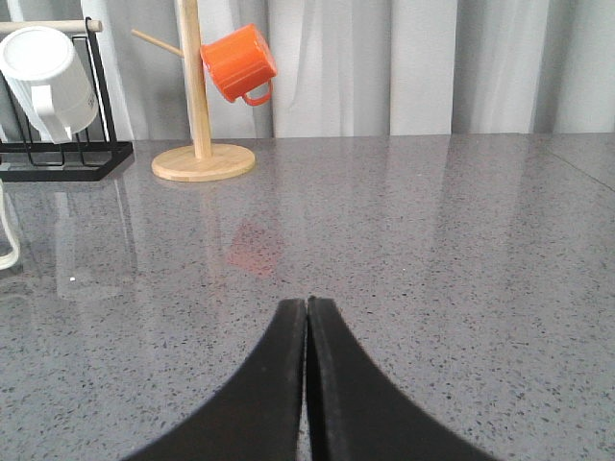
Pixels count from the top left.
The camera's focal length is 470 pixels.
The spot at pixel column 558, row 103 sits 0.738 m from the camera.
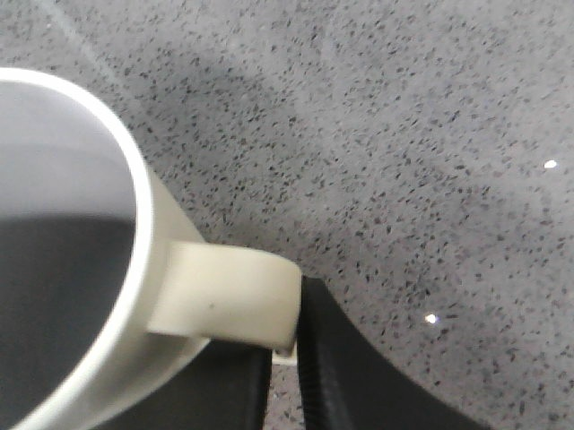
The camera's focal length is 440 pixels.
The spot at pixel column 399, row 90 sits 0.198 m from the camera.
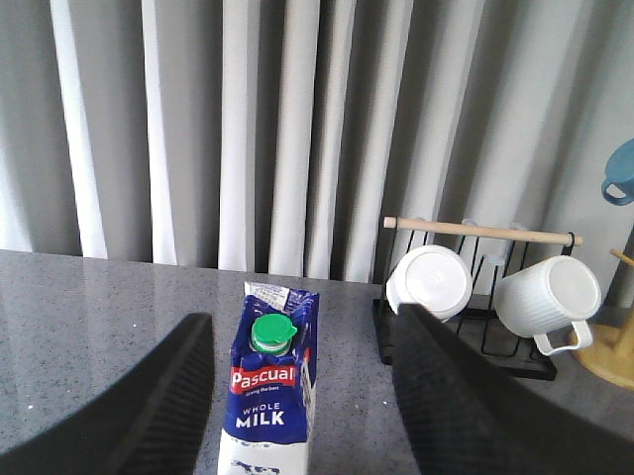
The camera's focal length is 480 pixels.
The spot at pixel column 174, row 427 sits 0.084 m from the camera.
